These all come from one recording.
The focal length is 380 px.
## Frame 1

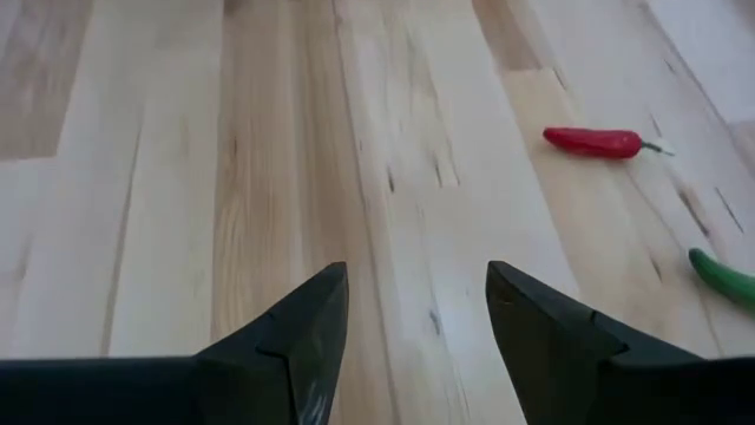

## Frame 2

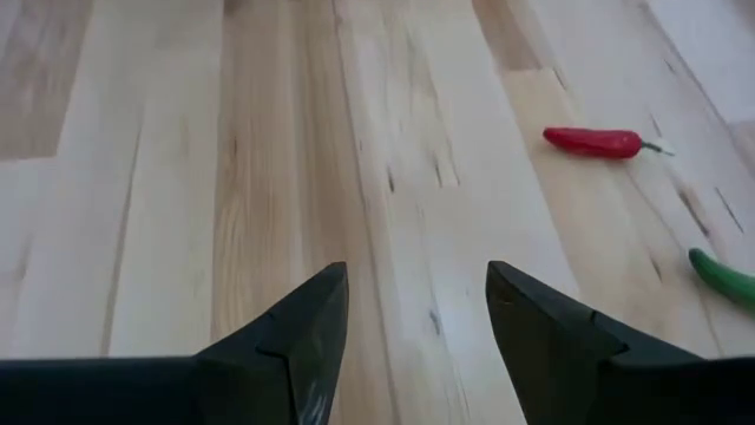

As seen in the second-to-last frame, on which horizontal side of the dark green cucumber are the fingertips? Left
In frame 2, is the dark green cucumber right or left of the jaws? Right
